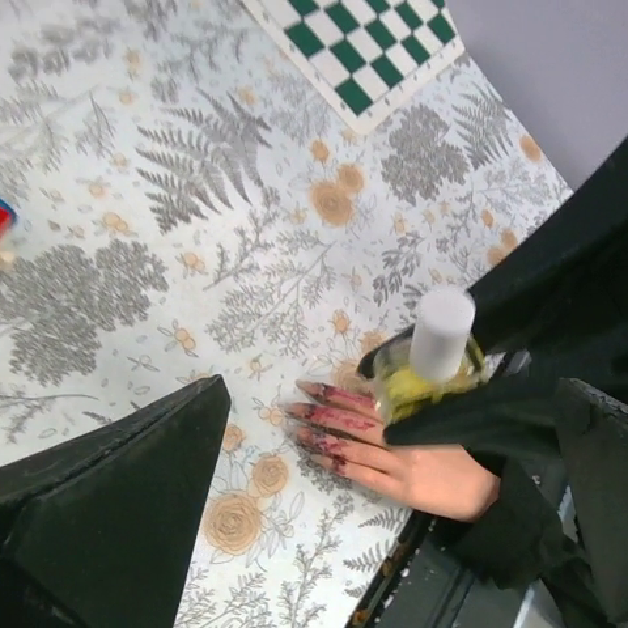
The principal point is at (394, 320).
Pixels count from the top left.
**Locate the nail polish bottle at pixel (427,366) in 3D relative to the camera. Output x, y, z in metres, where the axes are x forward, y right, z up.**
[0.169, 0.010, -0.014]

